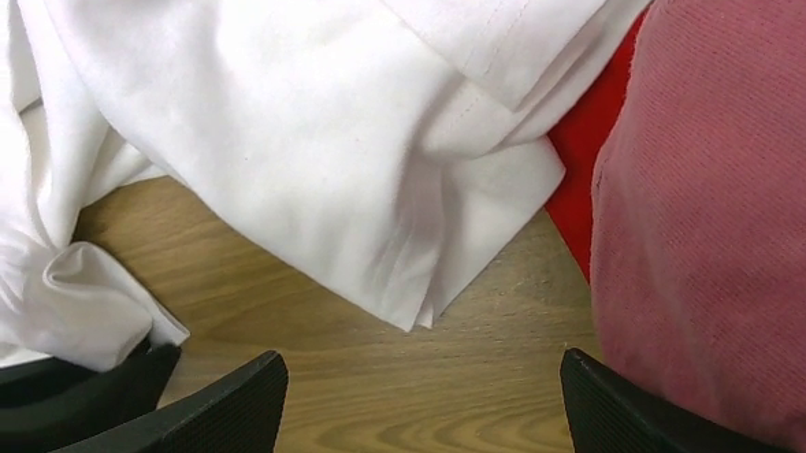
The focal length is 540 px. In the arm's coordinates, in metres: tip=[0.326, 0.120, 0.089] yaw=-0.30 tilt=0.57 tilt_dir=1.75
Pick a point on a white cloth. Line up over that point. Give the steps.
White cloth: at (357, 110)
Spot straight below the gripper: (477, 276)
Gap right in the picture: about -0.031 m
Gap up in the picture: about 0.064 m
Picture right, in the arm's axes = (cos(yaw), sin(yaw)) = (cos(-0.30), sin(-0.30)) = (0.955, -0.296)
Picture up, in the arm's axes = (-sin(yaw), cos(yaw)) = (0.296, 0.955)
Move = gap right * picture right + gap up * picture up = -0.031 * (0.955, -0.296) + 0.064 * (0.296, 0.955) = (-0.011, 0.070) m
Goal = tip + move = (0.326, 0.120) + (-0.011, 0.070) = (0.315, 0.190) m
Distance to move = sqrt((-0.011)^2 + 0.070^2) = 0.071 m
Lined up before moving (within 0.02 m)? 0.071 >= 0.02, so no
